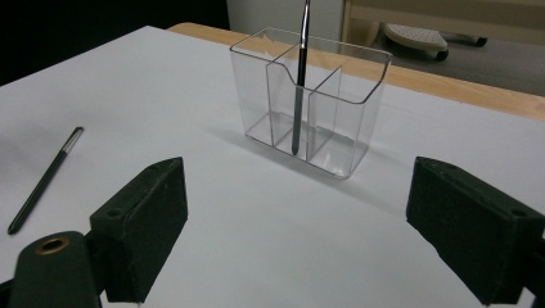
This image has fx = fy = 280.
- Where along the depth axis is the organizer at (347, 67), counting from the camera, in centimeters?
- 24.9 cm
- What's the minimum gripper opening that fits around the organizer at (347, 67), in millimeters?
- 130 mm
